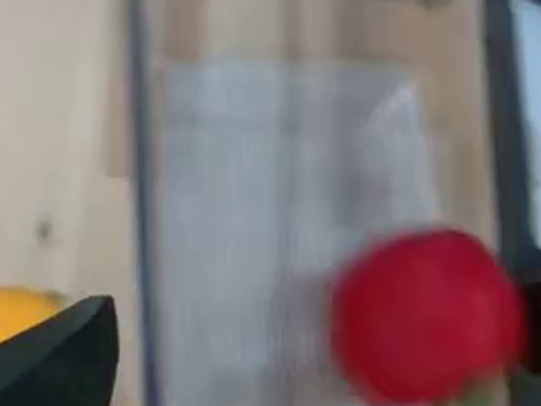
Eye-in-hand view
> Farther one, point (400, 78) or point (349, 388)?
point (400, 78)
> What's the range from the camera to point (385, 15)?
about 31.8cm
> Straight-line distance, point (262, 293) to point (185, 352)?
about 3.8cm
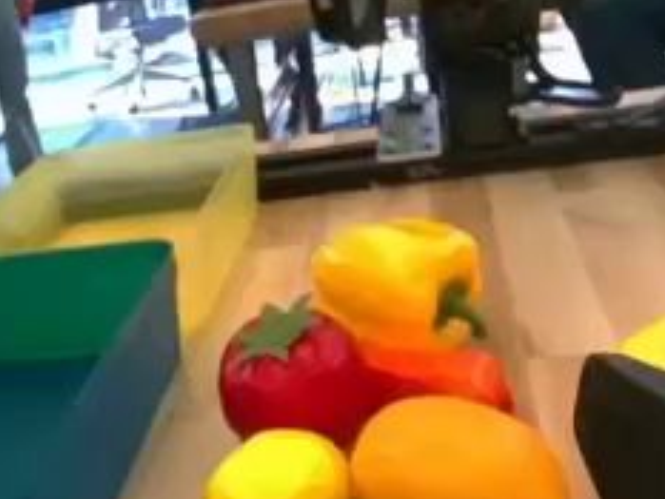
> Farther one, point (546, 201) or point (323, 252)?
point (546, 201)
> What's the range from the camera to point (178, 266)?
about 54.4cm
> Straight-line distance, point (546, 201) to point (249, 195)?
about 21.4cm
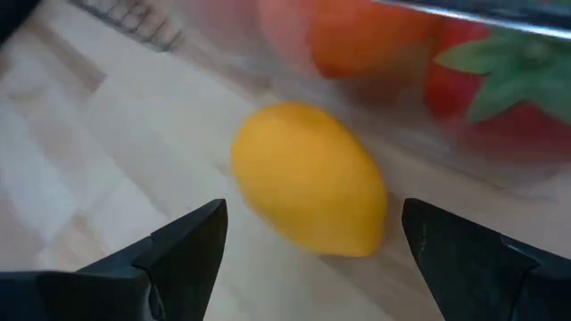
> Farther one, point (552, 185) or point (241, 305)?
point (241, 305)
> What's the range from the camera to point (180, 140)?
about 19.9cm
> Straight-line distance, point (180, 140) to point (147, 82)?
about 7.2cm
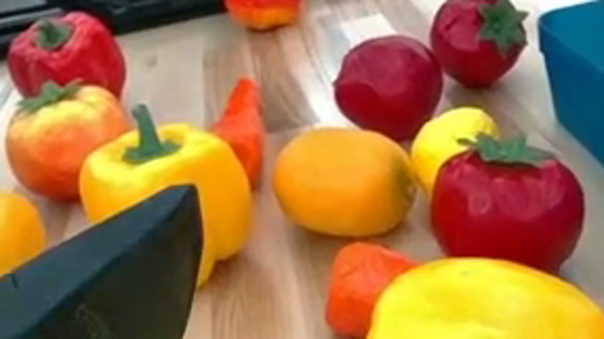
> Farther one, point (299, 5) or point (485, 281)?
point (299, 5)
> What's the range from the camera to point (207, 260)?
about 35.1cm
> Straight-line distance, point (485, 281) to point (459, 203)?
about 7.3cm
